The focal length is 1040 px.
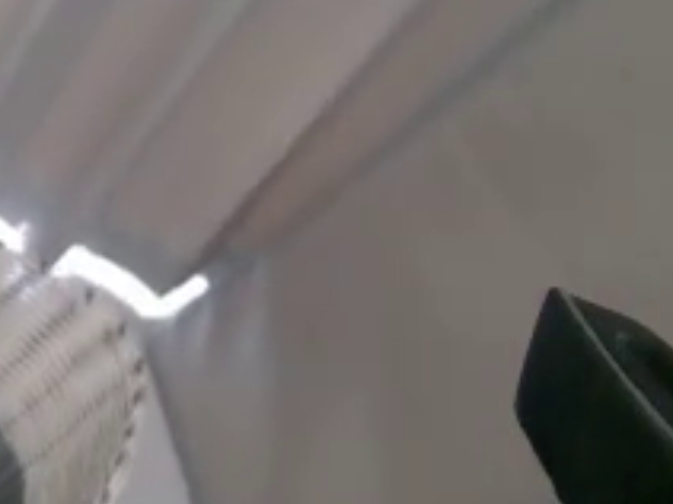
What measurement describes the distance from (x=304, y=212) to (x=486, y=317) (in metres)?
0.352

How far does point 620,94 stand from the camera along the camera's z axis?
1285 millimetres

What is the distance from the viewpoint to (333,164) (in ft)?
4.974

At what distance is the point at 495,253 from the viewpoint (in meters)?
1.313

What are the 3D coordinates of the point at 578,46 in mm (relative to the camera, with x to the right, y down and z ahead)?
(270, -236, 1340)

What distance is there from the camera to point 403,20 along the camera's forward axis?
1.457m

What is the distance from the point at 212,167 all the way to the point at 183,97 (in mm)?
146

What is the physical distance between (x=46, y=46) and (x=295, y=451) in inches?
24.60

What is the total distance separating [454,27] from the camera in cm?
143.5

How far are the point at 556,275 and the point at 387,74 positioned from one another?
39.8 cm

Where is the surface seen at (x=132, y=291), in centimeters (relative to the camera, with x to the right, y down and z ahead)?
(-32.5, 6.2, 164.4)

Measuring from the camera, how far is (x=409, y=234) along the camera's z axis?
54.92 inches

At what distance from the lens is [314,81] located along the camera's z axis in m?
1.503

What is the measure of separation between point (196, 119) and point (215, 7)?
0.181 metres

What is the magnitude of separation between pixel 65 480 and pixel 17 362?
0.113 meters

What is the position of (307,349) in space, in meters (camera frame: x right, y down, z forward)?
(-0.041, 0.133, 1.441)

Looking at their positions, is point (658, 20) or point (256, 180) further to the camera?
point (256, 180)

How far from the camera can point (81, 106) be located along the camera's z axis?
4.605 feet

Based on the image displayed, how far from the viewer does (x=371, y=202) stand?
4.754 ft
